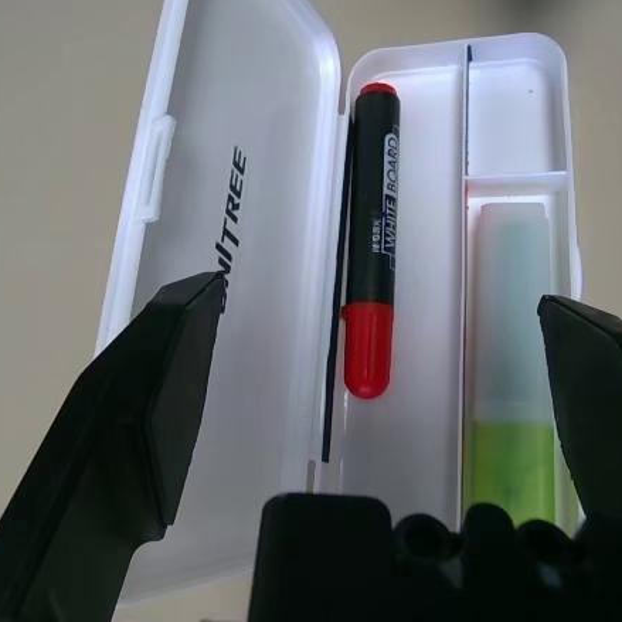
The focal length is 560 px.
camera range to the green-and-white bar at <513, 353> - 18.8cm
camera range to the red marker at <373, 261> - 20.4cm
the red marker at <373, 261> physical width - 1.7cm
